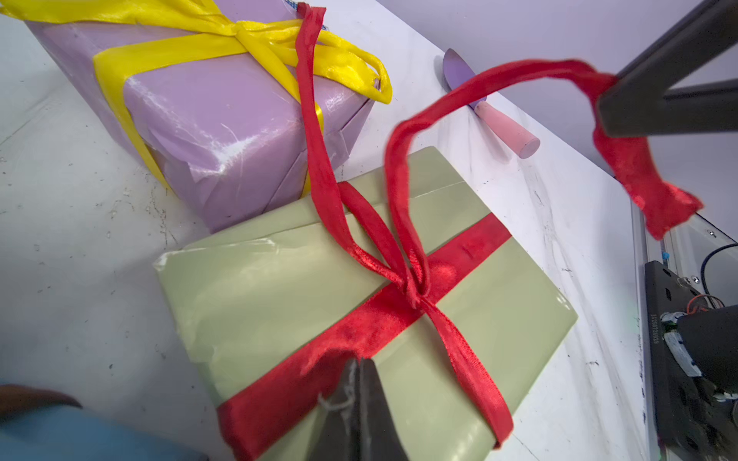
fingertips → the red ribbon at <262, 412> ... 0.035 meters
